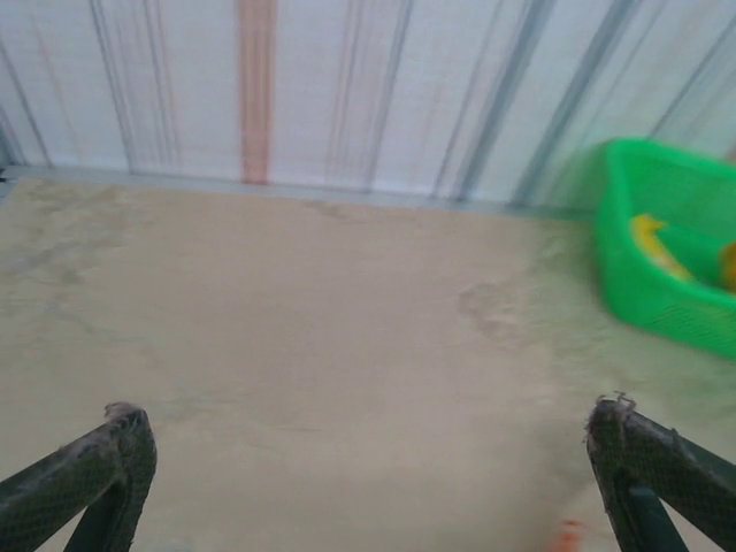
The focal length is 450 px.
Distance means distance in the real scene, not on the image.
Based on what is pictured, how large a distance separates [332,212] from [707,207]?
47.7 cm

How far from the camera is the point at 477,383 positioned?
0.392 meters

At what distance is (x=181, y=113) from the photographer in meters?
0.473

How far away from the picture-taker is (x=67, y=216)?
439mm

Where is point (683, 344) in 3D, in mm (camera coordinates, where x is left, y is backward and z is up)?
(-336, -465, -75)

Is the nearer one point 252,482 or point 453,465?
point 252,482

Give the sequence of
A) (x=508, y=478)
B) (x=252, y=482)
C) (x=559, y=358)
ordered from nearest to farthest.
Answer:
(x=252, y=482), (x=508, y=478), (x=559, y=358)

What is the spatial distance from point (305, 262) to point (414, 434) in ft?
0.644

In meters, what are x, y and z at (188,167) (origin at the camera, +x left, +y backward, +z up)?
(0.205, -0.522, 0.124)

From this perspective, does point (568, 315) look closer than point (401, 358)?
No

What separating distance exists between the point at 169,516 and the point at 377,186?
1.354ft

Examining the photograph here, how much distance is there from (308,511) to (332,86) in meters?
0.393

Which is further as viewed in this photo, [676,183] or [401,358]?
[676,183]

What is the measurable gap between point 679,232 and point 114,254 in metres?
0.677

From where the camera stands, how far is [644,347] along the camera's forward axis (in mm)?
453

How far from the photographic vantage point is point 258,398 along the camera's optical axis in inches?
13.71

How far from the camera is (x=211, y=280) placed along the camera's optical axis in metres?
0.417

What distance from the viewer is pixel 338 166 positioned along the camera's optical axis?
0.539m

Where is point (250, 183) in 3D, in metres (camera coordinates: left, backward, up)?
(0.136, -0.538, 0.108)

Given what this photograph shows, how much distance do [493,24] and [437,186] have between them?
195mm

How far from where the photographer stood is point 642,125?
1.758 ft

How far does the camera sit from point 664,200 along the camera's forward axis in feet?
1.878

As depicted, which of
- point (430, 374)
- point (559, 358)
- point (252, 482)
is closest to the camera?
point (252, 482)
